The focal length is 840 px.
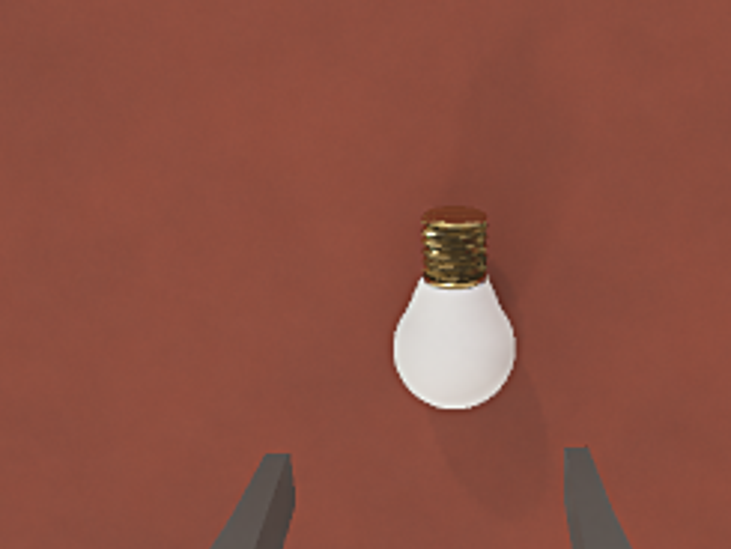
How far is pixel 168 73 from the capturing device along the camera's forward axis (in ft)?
0.72

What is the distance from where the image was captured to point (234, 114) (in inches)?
8.72

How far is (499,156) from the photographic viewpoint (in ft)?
0.72

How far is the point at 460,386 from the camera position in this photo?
208 mm

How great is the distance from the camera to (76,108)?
0.738 ft

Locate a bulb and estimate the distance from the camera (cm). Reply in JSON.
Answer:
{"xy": [455, 317], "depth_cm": 20.6}

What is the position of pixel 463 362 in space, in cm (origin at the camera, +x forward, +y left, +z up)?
(20.5, -2.5, -2.2)

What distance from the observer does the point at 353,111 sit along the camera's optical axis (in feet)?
0.71

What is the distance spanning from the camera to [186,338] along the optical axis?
245 millimetres

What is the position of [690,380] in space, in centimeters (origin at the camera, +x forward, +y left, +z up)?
(23.6, -9.5, -3.1)

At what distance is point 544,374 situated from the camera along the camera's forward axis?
0.785 feet
